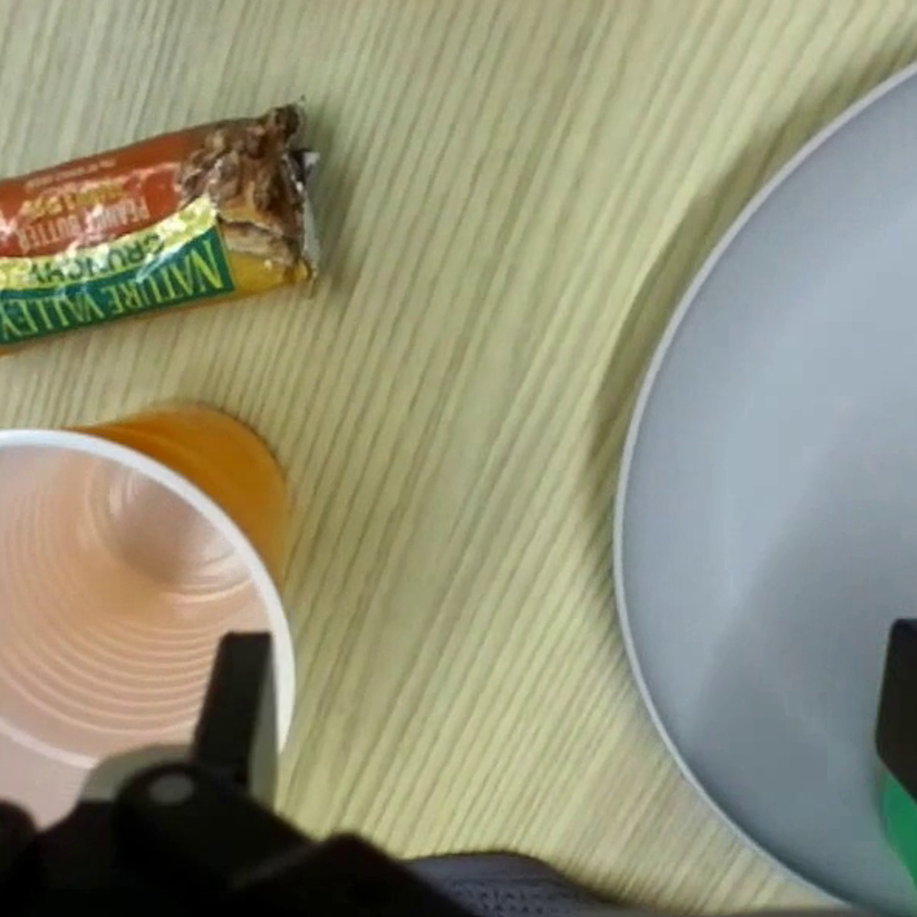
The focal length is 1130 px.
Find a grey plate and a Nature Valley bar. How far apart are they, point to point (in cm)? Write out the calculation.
Grey plate: pixel (758, 463), depth ≈ 31.0 cm
Nature Valley bar: pixel (85, 242), depth ≈ 28.6 cm
Offset in the image plane ≈ 18.6 cm
Depth offset = 31.0 - 28.6 = 2.4 cm
Total distance = √(offset in the image plane² + depth offset²) = √(18.6² + 2.4²) = 18.8 cm
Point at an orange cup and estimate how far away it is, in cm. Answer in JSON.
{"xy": [47, 602], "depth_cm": 29.7}
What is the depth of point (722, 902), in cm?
35.4
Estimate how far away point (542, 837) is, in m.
0.352
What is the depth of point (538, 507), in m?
0.322
